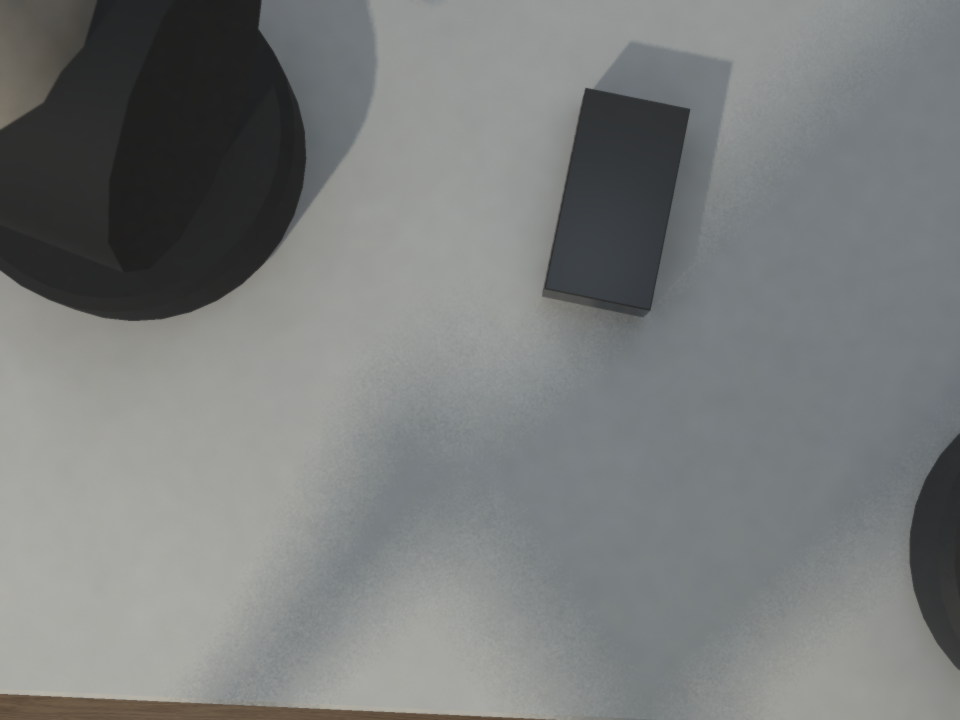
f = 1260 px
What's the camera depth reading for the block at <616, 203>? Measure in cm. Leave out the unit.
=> 42.7
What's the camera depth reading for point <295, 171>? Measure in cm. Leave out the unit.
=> 42.6
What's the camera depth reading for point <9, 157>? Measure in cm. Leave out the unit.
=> 29.5
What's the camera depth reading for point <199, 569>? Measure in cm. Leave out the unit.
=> 43.8
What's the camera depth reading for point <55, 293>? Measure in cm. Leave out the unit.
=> 41.2
